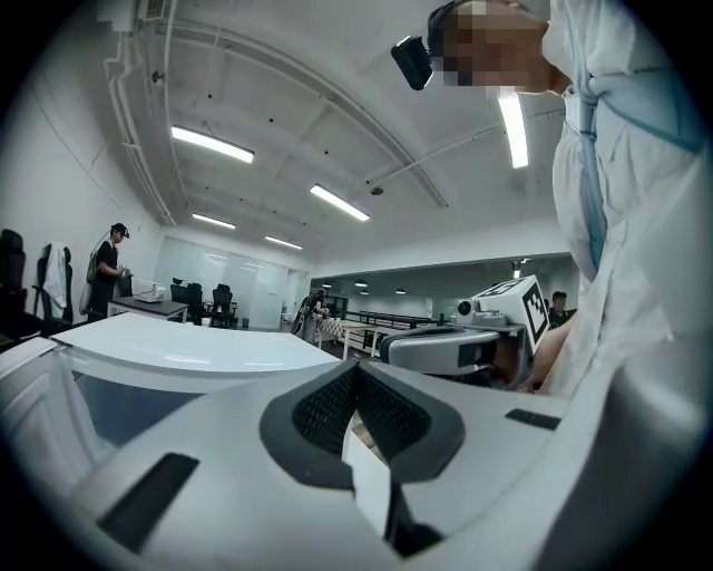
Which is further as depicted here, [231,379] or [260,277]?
[260,277]

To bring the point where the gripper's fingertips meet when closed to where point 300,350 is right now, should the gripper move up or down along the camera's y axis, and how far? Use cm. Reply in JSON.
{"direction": "down", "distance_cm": 10.1}

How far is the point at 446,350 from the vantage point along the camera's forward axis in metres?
0.125

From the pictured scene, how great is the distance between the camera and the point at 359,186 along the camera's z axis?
330.0 centimetres

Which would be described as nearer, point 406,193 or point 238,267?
point 406,193

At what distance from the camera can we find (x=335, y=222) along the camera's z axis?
4981 mm

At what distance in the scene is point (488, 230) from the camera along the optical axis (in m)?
2.539

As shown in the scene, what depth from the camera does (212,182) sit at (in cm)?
307.6

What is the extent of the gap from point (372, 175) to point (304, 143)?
1.368 m

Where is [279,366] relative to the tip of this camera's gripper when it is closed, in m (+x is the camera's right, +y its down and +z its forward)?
(-0.134, 0.083, 0.133)

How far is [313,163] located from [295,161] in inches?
13.49

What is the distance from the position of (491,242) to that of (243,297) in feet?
22.091

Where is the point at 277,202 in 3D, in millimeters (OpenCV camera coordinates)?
(-2139, -2167, 4089)

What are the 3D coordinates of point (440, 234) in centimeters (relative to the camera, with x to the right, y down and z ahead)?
(173.4, -98.4, 322.1)

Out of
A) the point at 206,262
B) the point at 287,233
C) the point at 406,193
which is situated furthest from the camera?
the point at 287,233

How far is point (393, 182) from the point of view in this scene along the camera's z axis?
9.630 ft

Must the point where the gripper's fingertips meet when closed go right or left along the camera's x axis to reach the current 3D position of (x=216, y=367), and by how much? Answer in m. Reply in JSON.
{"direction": "left", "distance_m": 0.196}

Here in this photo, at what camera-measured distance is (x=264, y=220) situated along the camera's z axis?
4920 millimetres

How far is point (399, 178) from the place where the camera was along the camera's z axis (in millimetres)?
2831

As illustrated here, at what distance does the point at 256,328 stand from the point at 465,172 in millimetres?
6824

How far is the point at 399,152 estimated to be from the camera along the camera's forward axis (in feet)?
6.855

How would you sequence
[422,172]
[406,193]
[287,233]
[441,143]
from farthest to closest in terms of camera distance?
[287,233]
[406,193]
[422,172]
[441,143]

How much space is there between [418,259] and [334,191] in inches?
95.14

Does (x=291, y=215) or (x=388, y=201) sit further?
(x=291, y=215)

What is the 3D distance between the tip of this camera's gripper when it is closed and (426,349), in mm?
52

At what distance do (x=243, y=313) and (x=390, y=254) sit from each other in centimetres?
498.5

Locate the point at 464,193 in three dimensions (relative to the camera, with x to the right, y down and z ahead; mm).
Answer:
(2082, -1727, 2739)
